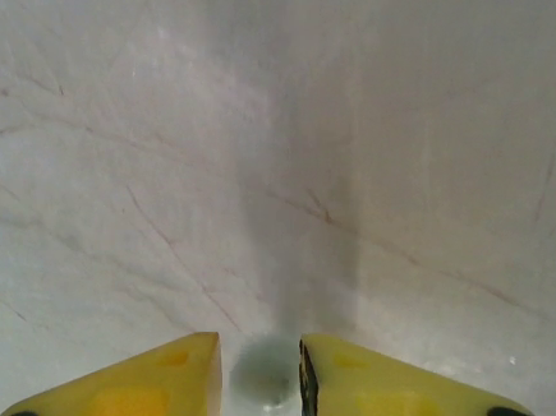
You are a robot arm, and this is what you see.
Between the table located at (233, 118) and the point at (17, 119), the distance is 55 mm.
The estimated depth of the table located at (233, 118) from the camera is 91 mm.
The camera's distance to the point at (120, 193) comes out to 112 mm.
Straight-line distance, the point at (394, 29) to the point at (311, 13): 13 mm.
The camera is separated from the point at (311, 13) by 76 mm.
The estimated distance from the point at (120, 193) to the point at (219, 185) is 26 mm.
